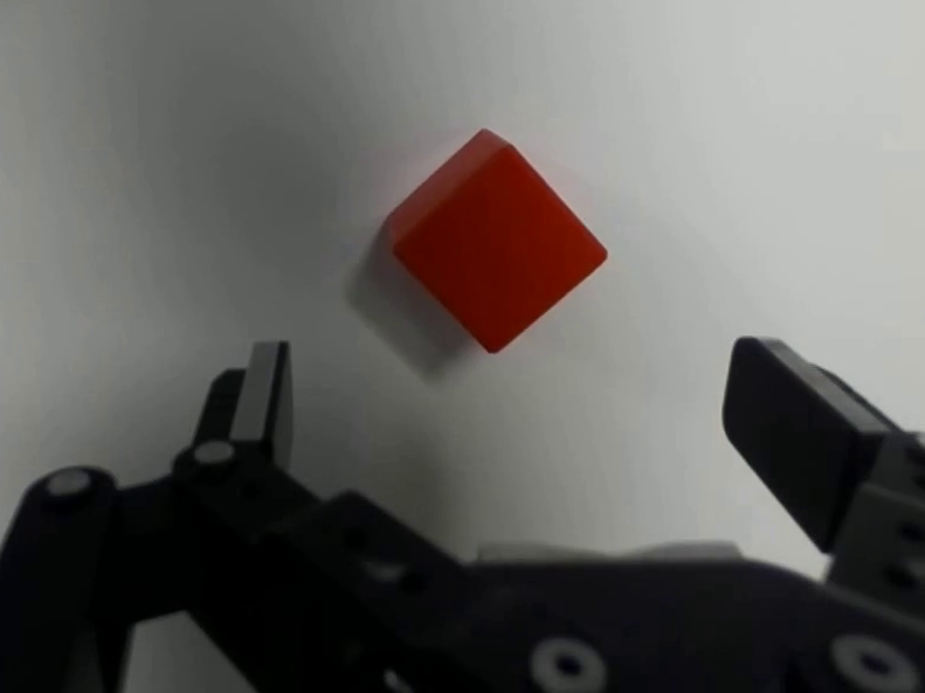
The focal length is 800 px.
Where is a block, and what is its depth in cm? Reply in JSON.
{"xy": [496, 247], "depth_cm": 24.9}
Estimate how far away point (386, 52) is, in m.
0.281
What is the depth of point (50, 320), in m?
0.307
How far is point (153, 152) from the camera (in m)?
0.291
